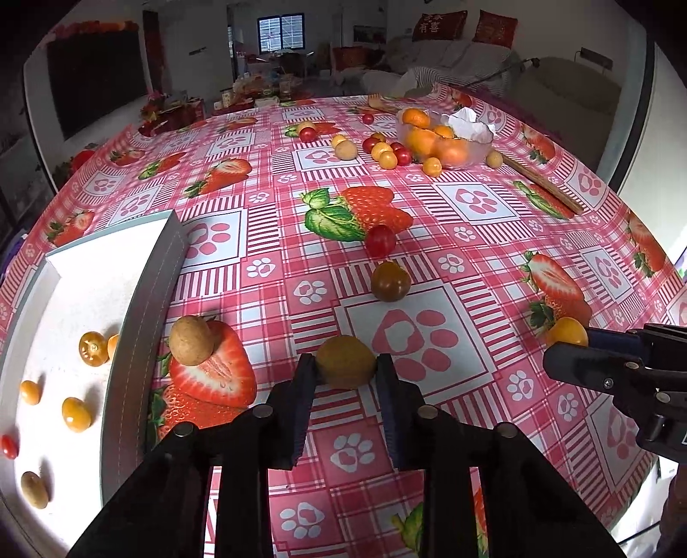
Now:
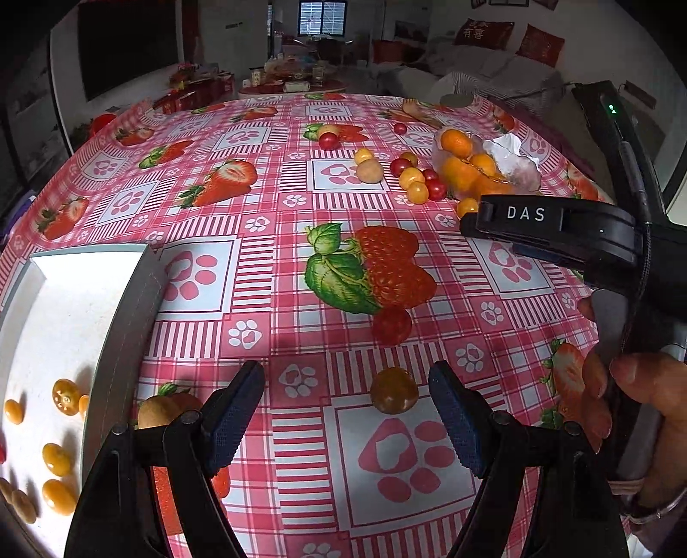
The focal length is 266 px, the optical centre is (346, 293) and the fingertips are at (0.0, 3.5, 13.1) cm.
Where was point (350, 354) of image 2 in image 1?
[350, 268]
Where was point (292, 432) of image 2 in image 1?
[310, 331]
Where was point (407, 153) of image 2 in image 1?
[376, 134]
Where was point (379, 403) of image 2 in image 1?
[379, 293]
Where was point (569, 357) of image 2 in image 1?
[545, 264]
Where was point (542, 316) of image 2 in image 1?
[511, 235]
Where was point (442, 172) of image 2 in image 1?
[406, 142]
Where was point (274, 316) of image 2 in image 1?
[284, 252]
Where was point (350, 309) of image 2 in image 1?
[345, 239]
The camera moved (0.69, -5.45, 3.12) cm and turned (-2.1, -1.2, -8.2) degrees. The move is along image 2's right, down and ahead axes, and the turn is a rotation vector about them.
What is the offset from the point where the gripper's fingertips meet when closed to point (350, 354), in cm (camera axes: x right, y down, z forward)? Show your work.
Same point in image 1: (350, 268)
Lens distortion: small
Corrected for the turn = (350, 268) rotated by (2.1, 1.2, 8.2) degrees = (360, 259)
Shift in y = 259 - 354 = -95 px
Pixels from centre = 259 - 293 = -34 px
Depth = (focal length · move down - pixels from centre · move ahead) / shift = (266 · (-5.45) - (-34) · 3.12) / (-95) = (-1449.7 - (-106.08)) / (-95) = -1343.62 / (-95) = 14.1 cm
Right of the camera = (x - centre x) · depth / focal length = (350 - 346) · 14.1 / 266 = 0.2 cm
Down from the camera = (y - centre y) · depth / focal length = (354 - 293) · 14.1 / 266 = 3.2 cm
Offset = (right, down, depth) - fingertips = (0.2, 3.2, 14.1) - (0.0, 3.5, 13.1) = (0.2, -0.3, 1.0) cm
Between the fingers? maybe
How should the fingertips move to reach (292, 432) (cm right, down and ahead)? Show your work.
Same point in image 1: (310, 331)
Lens distortion: too large to triangulate
Depth ≈ 11.3 cm
Right of the camera ≈ -2.6 cm
Down from the camera ≈ 6.6 cm
Offset = (right, down, depth) - fingertips = (-2.6, 6.6, 11.3) - (0.0, 3.5, 13.1) = (-2.6, 3.1, -1.8) cm
Between the fingers? no
